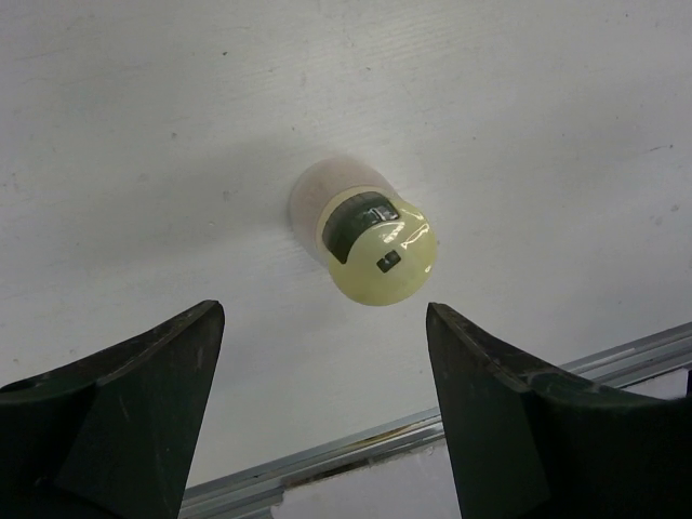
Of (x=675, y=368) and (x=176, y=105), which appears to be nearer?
(x=176, y=105)

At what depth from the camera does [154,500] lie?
0.321 ft

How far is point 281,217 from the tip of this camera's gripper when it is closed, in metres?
0.132

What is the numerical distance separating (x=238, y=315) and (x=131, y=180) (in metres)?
0.106

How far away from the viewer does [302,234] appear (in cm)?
27.4

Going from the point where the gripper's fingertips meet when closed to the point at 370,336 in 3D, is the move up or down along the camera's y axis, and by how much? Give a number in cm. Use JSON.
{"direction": "down", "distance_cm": 3.6}

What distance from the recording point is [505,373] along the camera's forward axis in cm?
8.4

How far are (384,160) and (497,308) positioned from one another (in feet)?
0.469

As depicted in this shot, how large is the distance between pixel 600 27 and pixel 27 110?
0.345 meters

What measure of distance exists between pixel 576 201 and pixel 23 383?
12.90 inches

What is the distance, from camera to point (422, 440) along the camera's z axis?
346 millimetres

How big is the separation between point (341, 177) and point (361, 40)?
3.15 inches

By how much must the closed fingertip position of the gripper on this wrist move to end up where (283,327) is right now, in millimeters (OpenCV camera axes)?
(-32, 27, 143)

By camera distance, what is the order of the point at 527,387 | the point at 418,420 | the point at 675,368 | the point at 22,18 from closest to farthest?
the point at 527,387, the point at 22,18, the point at 418,420, the point at 675,368

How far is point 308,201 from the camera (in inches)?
10.58

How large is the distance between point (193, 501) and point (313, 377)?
140 millimetres

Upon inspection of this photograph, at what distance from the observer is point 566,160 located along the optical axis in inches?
11.45

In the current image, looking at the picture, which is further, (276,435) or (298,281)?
(276,435)

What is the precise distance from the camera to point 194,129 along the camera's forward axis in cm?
24.5

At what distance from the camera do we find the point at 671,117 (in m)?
0.295

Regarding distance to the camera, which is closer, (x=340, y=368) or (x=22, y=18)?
(x=22, y=18)

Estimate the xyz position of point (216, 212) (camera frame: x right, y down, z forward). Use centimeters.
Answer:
(-7.5, -3.2, 26.2)

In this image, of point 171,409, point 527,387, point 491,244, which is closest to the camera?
point 527,387

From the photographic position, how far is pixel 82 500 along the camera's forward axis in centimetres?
7.3

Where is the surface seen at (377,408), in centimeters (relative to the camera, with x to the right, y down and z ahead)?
(3.1, 11.2, 32.7)

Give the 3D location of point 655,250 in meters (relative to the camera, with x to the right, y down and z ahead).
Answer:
(0.247, -0.010, 0.327)

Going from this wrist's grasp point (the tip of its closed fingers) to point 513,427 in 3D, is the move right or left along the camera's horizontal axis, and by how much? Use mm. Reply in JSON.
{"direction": "right", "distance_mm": 37}
